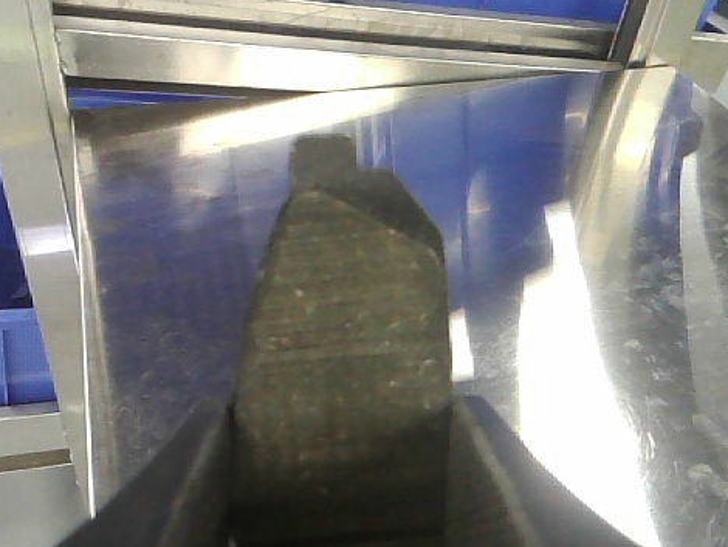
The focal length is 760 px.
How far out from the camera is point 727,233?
1.945 feet

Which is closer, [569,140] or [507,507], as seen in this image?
[507,507]

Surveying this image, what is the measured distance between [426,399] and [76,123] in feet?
1.934

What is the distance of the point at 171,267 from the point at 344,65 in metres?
0.297

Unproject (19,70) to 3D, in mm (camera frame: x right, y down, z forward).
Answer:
(-269, -158, 588)

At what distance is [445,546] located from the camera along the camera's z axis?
11.6cm

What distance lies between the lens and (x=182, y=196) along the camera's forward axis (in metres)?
0.555

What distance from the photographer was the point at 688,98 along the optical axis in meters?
0.765

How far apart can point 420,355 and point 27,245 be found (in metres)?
0.642

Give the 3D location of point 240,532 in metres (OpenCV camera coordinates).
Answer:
(-0.018, 0.038, 0.114)

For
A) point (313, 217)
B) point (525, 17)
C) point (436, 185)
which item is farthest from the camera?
point (525, 17)

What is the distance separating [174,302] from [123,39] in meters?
0.266

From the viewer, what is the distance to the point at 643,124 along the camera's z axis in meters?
0.717

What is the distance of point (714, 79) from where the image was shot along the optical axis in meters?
0.921

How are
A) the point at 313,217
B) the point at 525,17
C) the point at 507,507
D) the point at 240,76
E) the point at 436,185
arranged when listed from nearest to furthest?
the point at 507,507 → the point at 313,217 → the point at 436,185 → the point at 240,76 → the point at 525,17

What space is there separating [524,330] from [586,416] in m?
0.070

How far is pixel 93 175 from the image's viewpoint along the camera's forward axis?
56.7 cm

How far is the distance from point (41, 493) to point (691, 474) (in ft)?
4.011

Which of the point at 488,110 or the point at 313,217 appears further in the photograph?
the point at 488,110

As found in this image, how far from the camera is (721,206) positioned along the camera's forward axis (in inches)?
24.42

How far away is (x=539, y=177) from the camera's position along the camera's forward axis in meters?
0.628

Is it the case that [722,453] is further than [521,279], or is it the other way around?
[521,279]

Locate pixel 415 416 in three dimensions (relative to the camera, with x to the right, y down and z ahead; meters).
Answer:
(0.008, 0.021, 0.114)
